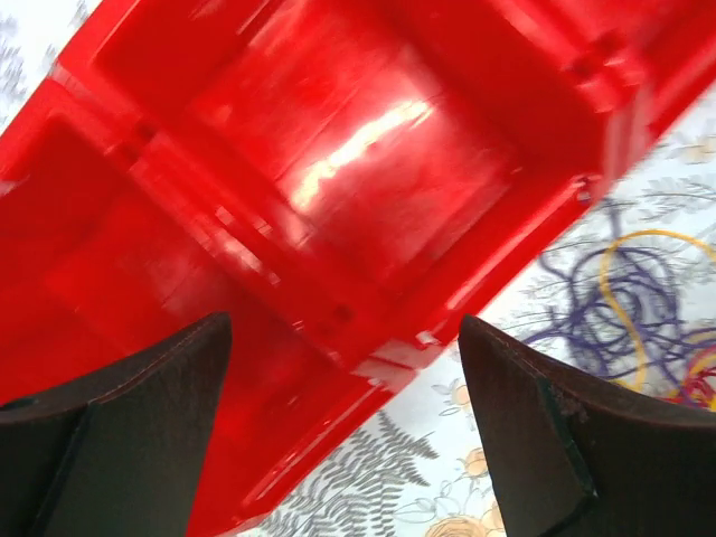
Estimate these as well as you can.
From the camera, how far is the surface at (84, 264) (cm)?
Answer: About 23 cm
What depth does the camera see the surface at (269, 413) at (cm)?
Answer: About 24 cm
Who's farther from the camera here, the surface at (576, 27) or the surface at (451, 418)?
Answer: The surface at (451, 418)
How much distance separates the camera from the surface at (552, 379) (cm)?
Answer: About 9 cm
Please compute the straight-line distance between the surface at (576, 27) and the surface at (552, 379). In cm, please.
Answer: About 12 cm
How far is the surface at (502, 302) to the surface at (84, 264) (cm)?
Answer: About 22 cm
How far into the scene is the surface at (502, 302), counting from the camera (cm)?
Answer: About 23 cm
